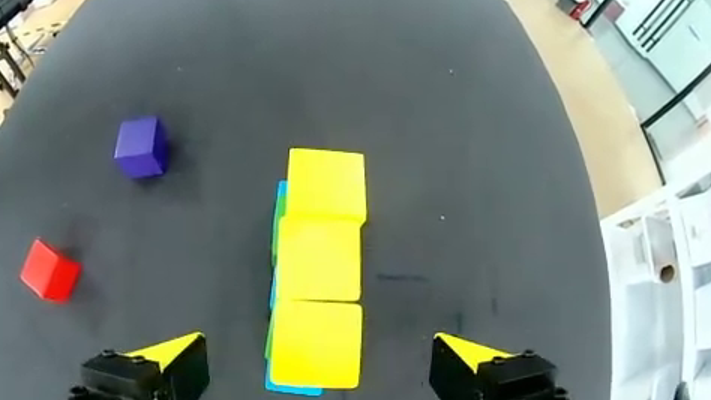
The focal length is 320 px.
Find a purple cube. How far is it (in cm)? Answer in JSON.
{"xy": [143, 144], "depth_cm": 17.8}
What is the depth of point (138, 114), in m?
0.217
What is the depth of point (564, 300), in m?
0.225
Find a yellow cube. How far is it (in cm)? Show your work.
Position in the image: (315, 342)
Edge pixels: (272, 342), (361, 347)
Span in pixels = sqrt((361 - 272)^2 + (347 - 342)^2) = 89 px
True span ≈ 3.0 cm
Distance = focal length * true span / span in pixels = 320 * 3.0 / 89 = 10.8 cm
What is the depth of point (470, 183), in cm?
24.4
